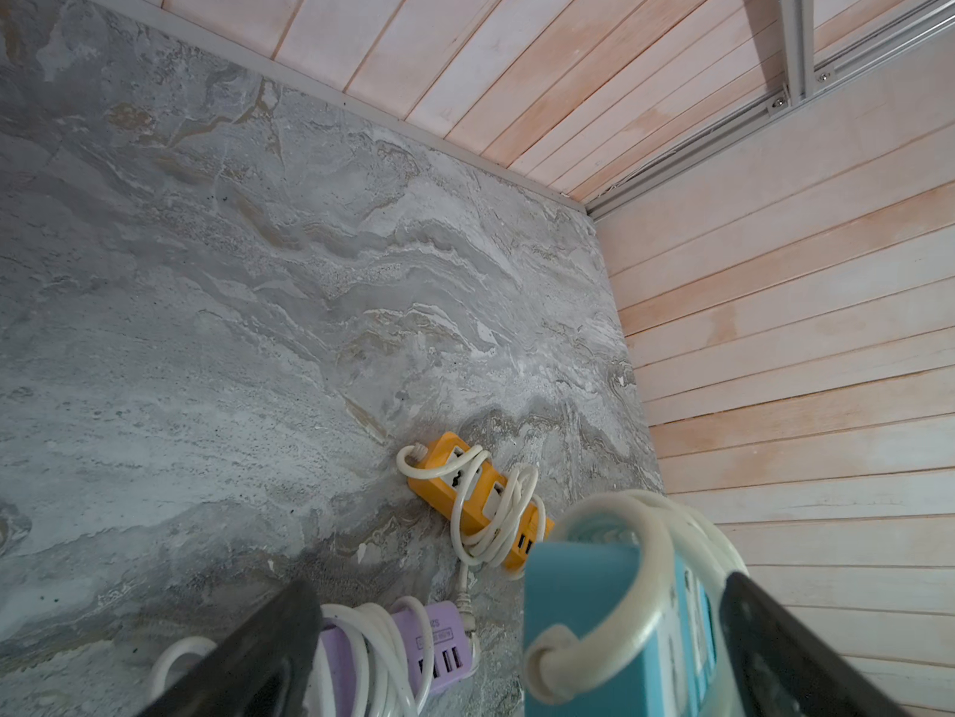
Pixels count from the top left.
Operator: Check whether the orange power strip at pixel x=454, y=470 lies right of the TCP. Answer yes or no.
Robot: no
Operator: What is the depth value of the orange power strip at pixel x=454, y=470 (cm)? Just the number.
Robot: 34.3
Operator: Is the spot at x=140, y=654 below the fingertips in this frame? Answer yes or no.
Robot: yes
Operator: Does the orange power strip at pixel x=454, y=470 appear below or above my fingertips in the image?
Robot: above
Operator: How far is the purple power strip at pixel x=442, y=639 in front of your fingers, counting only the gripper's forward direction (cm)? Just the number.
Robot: 11.3
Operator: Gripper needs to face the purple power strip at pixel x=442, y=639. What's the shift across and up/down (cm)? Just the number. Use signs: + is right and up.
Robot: (-5.6, -20.7)
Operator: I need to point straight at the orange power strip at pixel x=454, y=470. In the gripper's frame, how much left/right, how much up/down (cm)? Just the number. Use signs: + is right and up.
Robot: (-5.7, -14.1)
